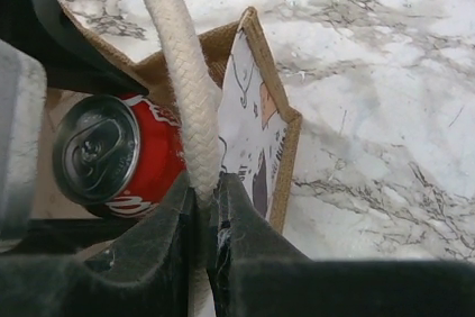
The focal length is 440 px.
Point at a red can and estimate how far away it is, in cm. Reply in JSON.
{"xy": [118, 160], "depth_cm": 20.8}
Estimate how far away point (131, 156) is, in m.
0.206
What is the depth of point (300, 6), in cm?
39.0
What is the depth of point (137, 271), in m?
0.070
